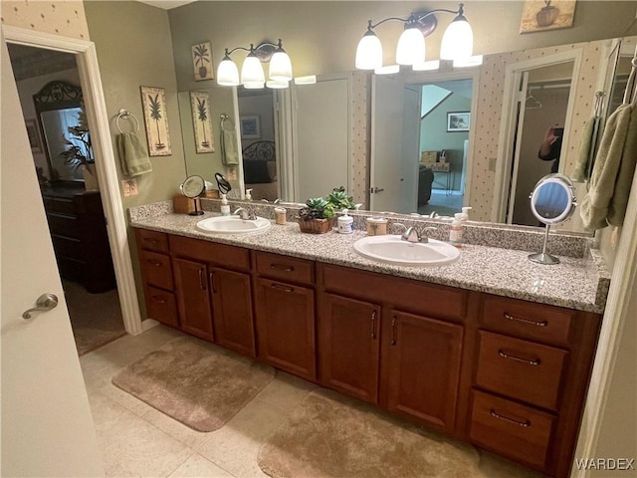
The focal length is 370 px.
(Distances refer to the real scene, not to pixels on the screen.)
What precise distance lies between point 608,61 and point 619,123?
0.59m

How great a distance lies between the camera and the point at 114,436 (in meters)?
1.85

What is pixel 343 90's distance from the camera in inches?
87.8

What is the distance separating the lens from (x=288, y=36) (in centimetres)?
230

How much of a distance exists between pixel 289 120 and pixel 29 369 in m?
1.93

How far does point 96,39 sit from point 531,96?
2521mm

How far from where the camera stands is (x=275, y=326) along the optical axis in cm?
211

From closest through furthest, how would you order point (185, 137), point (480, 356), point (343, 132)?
point (480, 356) → point (343, 132) → point (185, 137)

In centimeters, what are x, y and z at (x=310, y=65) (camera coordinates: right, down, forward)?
(-5, -108, 229)

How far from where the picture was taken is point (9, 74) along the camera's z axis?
42.0 inches

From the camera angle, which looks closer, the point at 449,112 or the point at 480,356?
the point at 480,356

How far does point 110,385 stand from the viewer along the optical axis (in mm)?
2229

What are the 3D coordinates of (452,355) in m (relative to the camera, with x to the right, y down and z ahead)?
(0.58, 0.50, 1.57)

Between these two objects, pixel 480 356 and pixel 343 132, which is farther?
pixel 343 132

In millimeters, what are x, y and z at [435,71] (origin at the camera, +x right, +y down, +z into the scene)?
(620, -889, 1943)

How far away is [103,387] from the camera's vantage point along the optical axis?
7.25 feet

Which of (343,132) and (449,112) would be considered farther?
(343,132)

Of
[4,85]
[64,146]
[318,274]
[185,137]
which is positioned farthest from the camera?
[64,146]

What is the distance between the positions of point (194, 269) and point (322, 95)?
4.55 feet

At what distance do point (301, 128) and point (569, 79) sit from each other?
1.49 metres

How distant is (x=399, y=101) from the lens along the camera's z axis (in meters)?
2.09

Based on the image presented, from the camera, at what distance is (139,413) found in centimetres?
200

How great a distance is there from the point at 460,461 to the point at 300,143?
1995 mm
